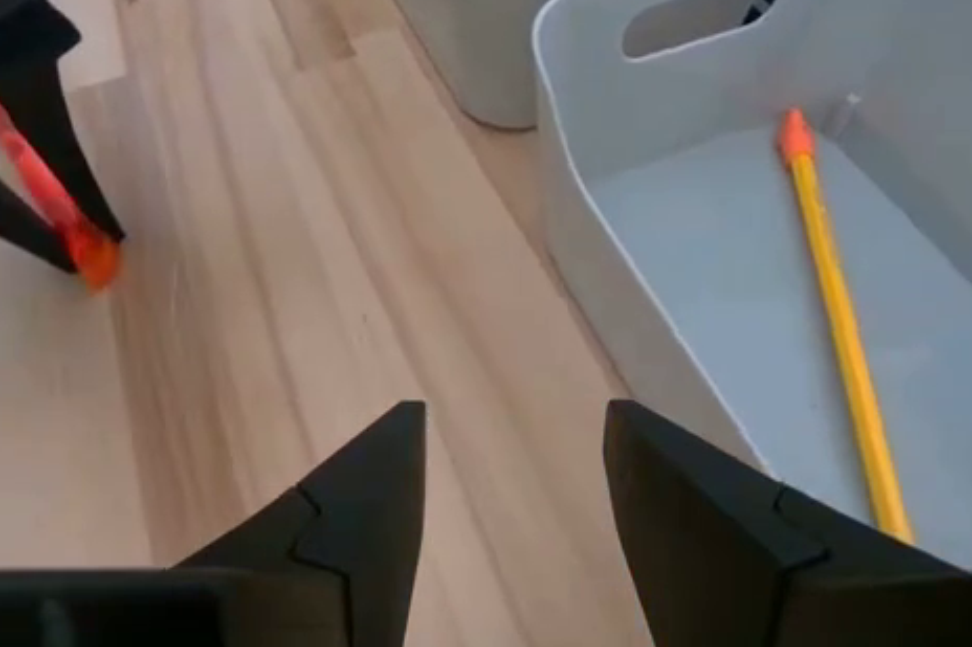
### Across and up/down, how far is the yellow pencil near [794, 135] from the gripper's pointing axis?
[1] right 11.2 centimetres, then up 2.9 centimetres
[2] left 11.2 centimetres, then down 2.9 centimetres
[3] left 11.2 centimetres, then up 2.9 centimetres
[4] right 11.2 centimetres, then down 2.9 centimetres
[1]

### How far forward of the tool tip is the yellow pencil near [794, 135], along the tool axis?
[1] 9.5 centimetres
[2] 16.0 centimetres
[2]

